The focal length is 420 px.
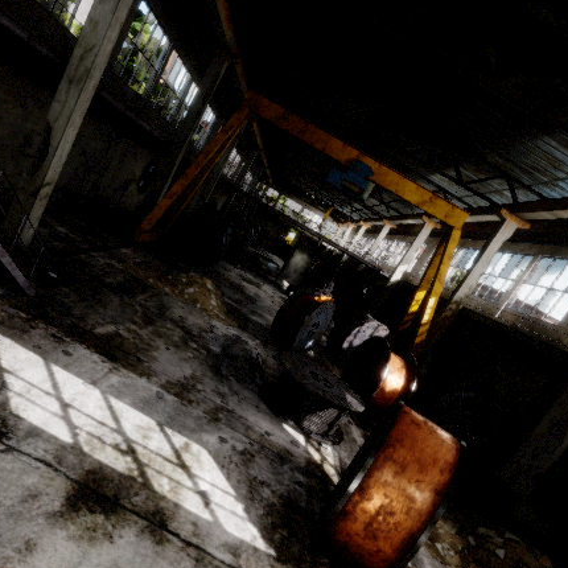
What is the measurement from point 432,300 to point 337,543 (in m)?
12.5

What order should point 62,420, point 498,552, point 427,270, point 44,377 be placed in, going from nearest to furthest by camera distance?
point 62,420 → point 44,377 → point 498,552 → point 427,270

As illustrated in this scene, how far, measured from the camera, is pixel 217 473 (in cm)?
551

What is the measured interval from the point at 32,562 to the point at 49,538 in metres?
0.26

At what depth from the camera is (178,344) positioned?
8.97 m

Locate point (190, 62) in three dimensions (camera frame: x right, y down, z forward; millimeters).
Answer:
(-4615, -10686, 20917)

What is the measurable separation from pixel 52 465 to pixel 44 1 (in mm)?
25796

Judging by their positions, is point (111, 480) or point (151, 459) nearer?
point (111, 480)

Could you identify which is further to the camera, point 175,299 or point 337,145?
point 337,145

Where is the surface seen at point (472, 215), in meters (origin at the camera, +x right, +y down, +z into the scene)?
(8.31, -2.96, 19.98)

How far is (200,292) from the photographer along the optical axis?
41.6ft

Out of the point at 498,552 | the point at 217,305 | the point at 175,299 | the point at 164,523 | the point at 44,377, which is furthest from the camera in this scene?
the point at 217,305

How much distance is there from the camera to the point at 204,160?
50.9ft

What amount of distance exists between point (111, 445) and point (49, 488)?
106 cm

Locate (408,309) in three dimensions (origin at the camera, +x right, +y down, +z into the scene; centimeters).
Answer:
(505, 112, 1787)

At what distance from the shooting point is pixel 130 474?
4575 millimetres

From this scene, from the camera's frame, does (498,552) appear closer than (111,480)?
No

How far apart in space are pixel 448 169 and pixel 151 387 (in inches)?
777

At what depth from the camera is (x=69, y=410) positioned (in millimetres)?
5006

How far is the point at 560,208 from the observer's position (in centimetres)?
1392

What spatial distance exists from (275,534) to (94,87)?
29.3 feet

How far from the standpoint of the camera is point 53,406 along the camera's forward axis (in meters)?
4.91

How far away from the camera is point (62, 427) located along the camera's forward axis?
15.3 ft
